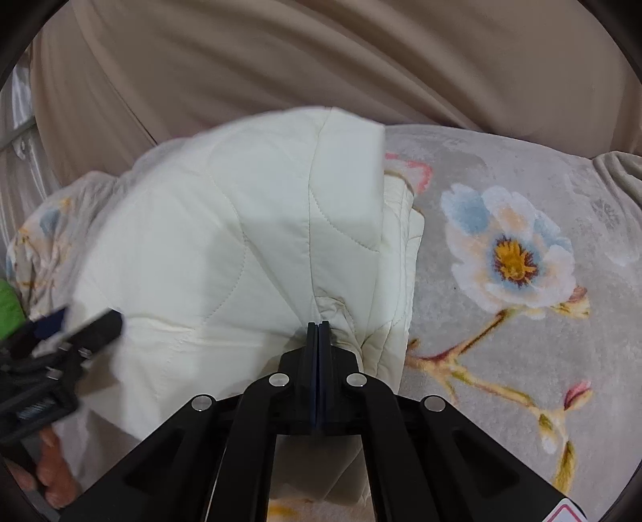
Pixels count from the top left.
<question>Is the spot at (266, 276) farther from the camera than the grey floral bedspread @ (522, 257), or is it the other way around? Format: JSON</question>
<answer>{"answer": "grey floral bedspread @ (522, 257)"}</answer>
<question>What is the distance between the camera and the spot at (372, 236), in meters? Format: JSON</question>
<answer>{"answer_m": 0.139}</answer>
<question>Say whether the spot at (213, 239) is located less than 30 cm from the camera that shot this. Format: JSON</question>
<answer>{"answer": true}</answer>
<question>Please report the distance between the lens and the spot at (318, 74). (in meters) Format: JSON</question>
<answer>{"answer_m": 0.282}</answer>
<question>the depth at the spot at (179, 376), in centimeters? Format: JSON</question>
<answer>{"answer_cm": 10.3}</answer>
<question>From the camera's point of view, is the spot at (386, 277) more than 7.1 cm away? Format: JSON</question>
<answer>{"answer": true}</answer>
